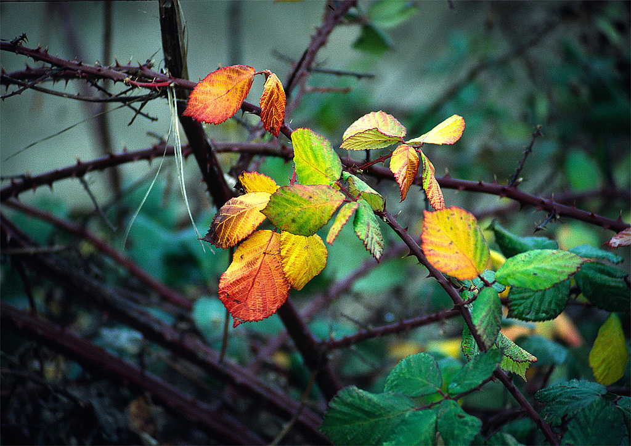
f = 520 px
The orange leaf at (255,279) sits 28.4 cm from the camera.
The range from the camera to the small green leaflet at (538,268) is 27.6 cm.
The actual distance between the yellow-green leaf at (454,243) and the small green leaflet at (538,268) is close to 4.7 cm.
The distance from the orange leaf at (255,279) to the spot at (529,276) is 14.7 cm.
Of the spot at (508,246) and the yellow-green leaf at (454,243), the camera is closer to the yellow-green leaf at (454,243).
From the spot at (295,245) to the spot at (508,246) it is 17.5 cm.
